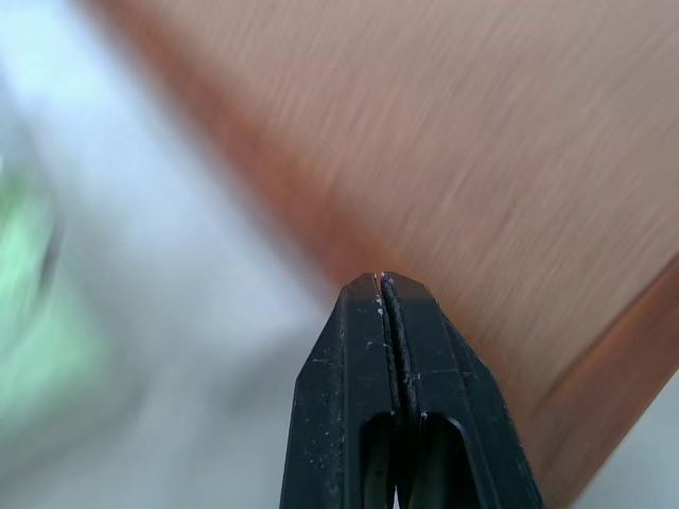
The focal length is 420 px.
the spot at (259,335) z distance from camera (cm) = 11.8
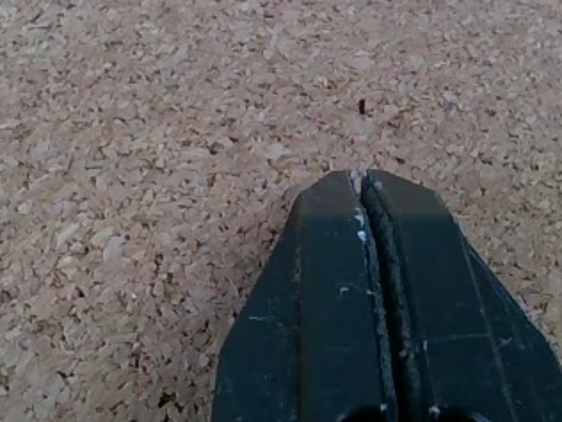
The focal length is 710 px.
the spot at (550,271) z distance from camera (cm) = 10.2
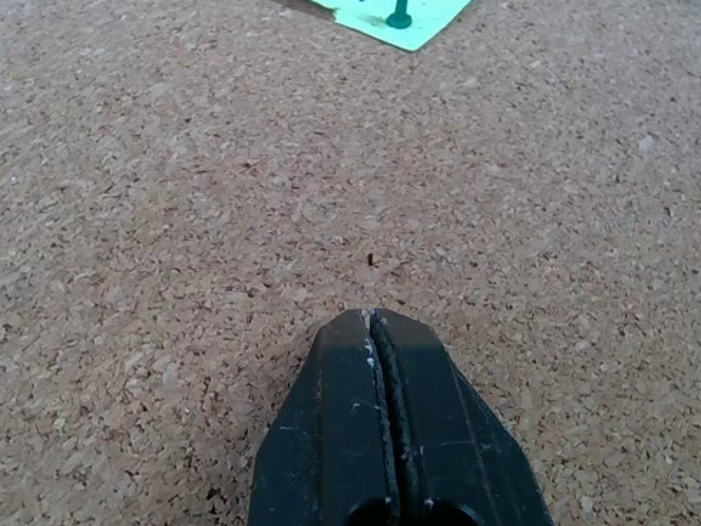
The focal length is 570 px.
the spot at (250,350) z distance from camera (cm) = 10.0
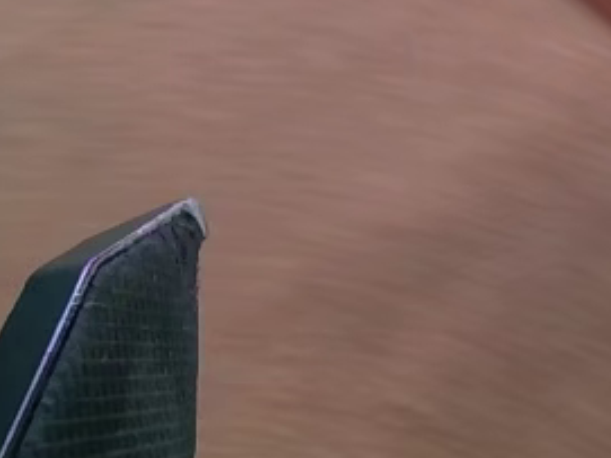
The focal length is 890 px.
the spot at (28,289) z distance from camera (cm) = 8.0
